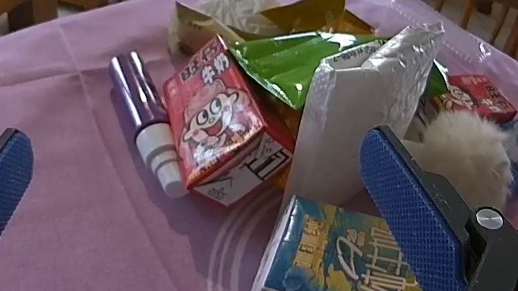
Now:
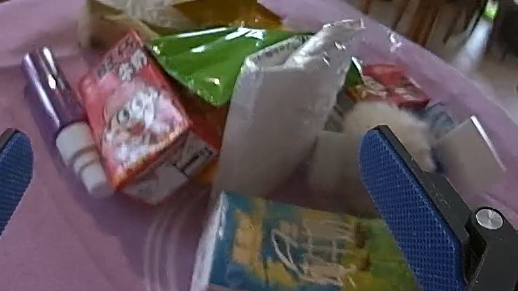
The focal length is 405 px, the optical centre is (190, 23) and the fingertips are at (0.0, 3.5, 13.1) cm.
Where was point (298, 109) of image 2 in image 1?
[373, 113]
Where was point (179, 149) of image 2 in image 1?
[254, 150]
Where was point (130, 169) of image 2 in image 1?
[204, 169]
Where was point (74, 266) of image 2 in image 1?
[139, 262]
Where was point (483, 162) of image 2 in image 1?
out of view
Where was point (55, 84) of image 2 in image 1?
[140, 86]
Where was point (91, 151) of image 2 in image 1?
[169, 150]
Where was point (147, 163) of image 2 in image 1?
[221, 163]
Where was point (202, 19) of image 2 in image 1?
[290, 27]
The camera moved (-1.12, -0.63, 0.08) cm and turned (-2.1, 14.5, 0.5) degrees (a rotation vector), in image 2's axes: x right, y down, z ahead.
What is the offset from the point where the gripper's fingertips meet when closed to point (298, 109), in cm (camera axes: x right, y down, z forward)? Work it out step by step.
Match in image 1: (373, 113)
Lens distortion: too large to triangulate
Depth ≈ 17.0 cm
Right of the camera ≈ 4.7 cm
Down from the camera ≈ 3.8 cm
Offset = (right, down, depth) − fingertips = (4.7, 3.8, 17.0) − (0.0, 3.5, 13.1) = (4.7, 0.3, 3.9) cm
Between the fingers? no
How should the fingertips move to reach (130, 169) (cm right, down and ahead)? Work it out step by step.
Match in image 1: (204, 169)
Lens distortion: too large to triangulate
Depth ≈ 18.4 cm
Right of the camera ≈ -2.9 cm
Down from the camera ≈ 7.0 cm
Offset = (right, down, depth) − fingertips = (-2.9, 7.0, 18.4) − (0.0, 3.5, 13.1) = (-2.9, 3.5, 5.3) cm
Between the fingers? no
